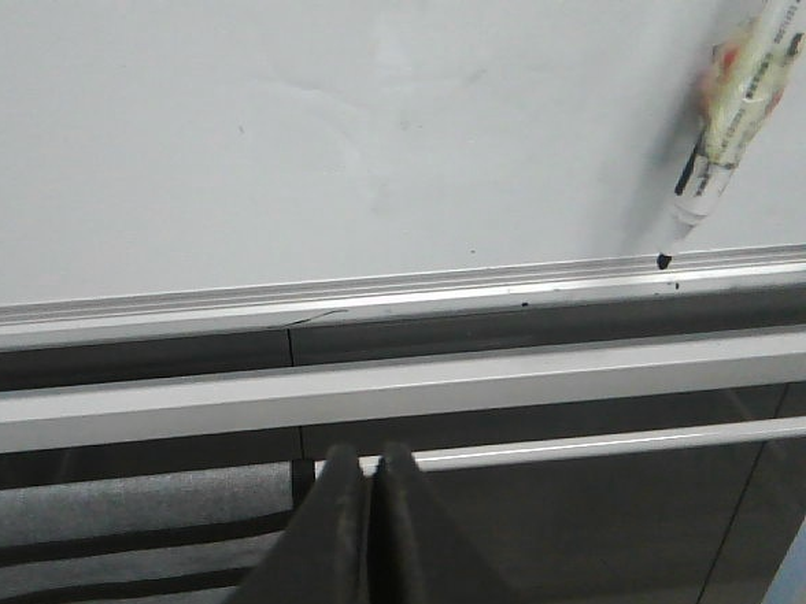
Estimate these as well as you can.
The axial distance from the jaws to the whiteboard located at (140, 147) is 0.138 m.
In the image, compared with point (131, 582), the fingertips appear higher.
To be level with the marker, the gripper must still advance 0.130 m.
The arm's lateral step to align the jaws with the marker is 0.123 m to the right.
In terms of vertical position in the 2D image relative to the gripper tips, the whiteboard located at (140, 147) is further up.
